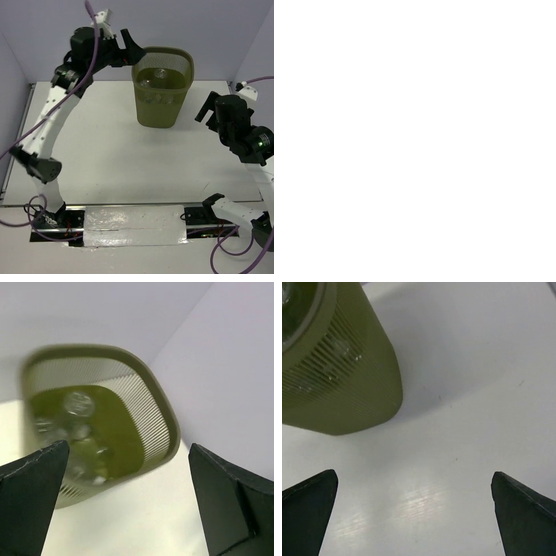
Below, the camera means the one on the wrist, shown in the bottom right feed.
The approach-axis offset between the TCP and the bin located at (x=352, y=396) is 20.9cm.
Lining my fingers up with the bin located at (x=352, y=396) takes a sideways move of 9.5cm to the left.
